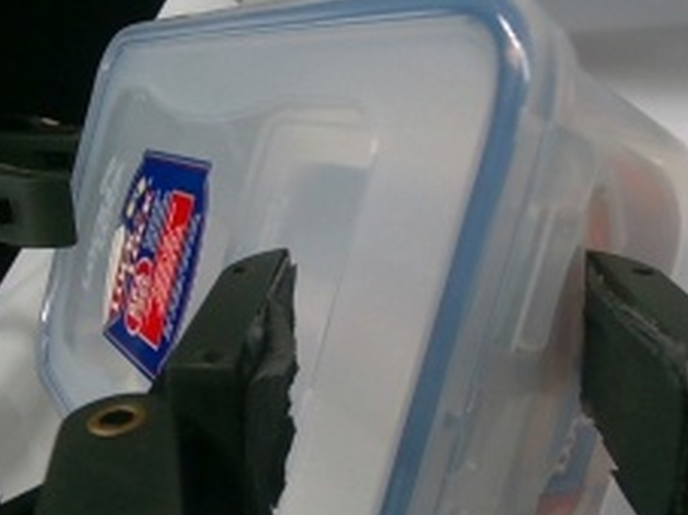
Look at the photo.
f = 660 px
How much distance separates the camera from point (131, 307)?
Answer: 190mm
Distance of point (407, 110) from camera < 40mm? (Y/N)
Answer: N
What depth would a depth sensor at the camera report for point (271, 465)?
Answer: 75mm
